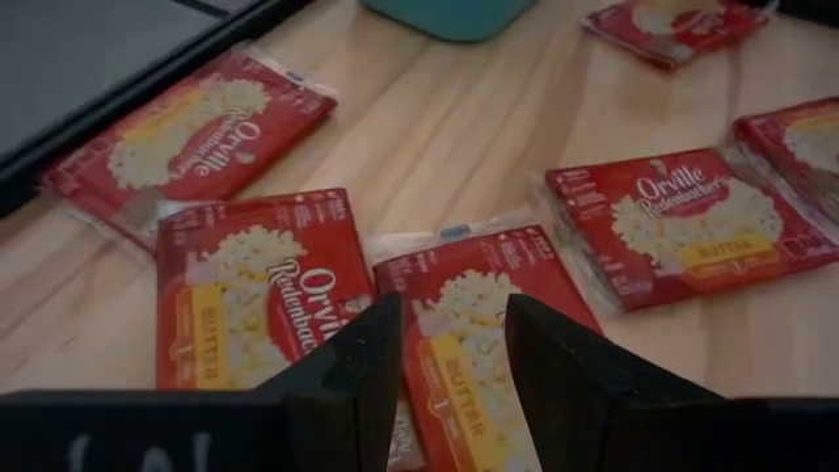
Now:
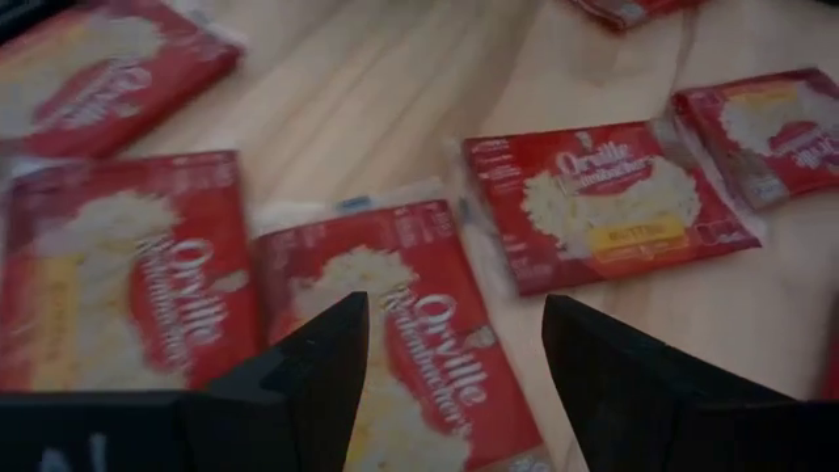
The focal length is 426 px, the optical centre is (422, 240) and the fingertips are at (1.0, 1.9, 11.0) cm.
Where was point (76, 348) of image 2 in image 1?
[231, 366]
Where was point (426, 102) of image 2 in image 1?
[504, 141]
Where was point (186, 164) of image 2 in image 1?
[304, 201]
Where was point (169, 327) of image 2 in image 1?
[310, 346]
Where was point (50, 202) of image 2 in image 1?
[194, 238]
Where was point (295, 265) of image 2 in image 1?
[414, 288]
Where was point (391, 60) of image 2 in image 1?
[466, 107]
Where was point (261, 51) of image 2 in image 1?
[352, 102]
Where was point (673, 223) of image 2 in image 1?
[759, 239]
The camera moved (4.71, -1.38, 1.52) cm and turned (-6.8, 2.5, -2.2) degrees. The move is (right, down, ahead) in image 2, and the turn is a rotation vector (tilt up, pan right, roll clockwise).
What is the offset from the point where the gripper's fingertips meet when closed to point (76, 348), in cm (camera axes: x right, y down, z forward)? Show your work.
In image 1: (231, 366)
Lens distortion: small
With the camera's turn undone = (231, 366) rotated by (6.8, -2.5, 2.2) degrees = (210, 307)
Disparity in x = 210 - 76 = 134 px
Pixels from centre = 210 - 422 = -212 px
Depth = (focal length * move right - pixels from centre * move ahead) / disparity = (426 * 4.71 - (-212) * 1.52) / 134 = (2006.46 - (-322.24)) / 134 = 2328.7 / 134 = 17.4 cm
Right of the camera ≈ -14.3 cm
Down from the camera ≈ 4.5 cm
From the fingertips = (right, down, depth) - fingertips = (-14.3, 4.5, 17.4) - (1.0, 1.9, 11.0) = (-15.3, 2.6, 6.4) cm
Would closing now pinch that exact spot? no
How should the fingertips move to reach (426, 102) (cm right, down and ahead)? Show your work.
In image 1: (504, 141)
Lens distortion: small
With the camera's turn undone = (504, 141) rotated by (6.8, -2.5, 2.2) degrees = (492, 90)
Disparity in x = 492 - 426 = 66 px
Pixels from centre = 492 - 422 = 70 px
Depth = (focal length * move right - pixels from centre * move ahead) / disparity = (426 * 4.71 - 70 * 1.52) / 66 = (2006.46 - 106.4) / 66 = 1900.06 / 66 = 28.8 cm
Right of the camera = (x - centre x) * depth / focal length = (426 - 422) * 28.8 / 426 = 0.3 cm
Down from the camera = (y - centre y) * depth / focal length = (102 - 240) * 28.8 / 426 = -9.3 cm
From the fingertips = (right, down, depth) - fingertips = (0.3, -9.3, 28.8) - (1.0, 1.9, 11.0) = (-0.7, -11.2, 17.8) cm
Would closing now pinch that exact spot? no
